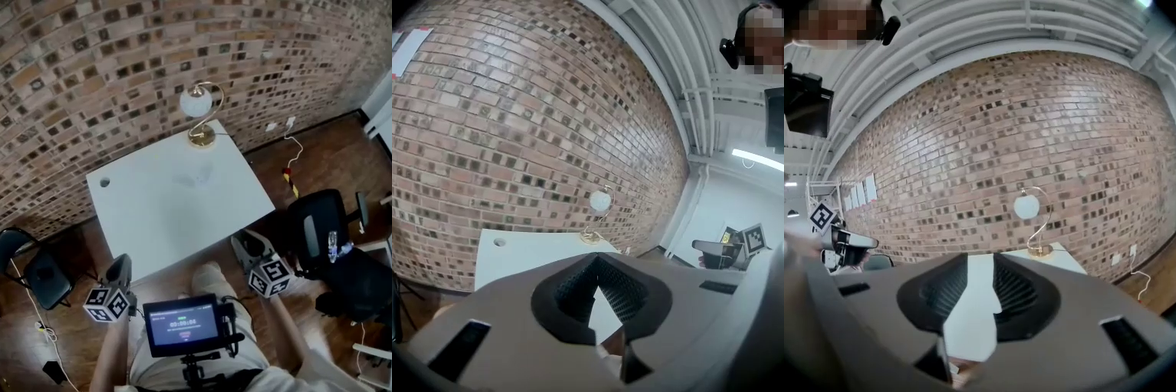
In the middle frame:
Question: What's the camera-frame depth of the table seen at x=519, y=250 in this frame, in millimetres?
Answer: 476 millimetres or so.

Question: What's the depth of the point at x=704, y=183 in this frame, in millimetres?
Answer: 2158 millimetres or so.

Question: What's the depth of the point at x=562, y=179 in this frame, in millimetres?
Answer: 681 millimetres or so.

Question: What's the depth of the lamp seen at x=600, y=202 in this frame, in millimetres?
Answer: 699 millimetres or so.

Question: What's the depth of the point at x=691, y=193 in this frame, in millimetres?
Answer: 2532 millimetres or so.

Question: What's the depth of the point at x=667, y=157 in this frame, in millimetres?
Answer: 1380 millimetres or so.

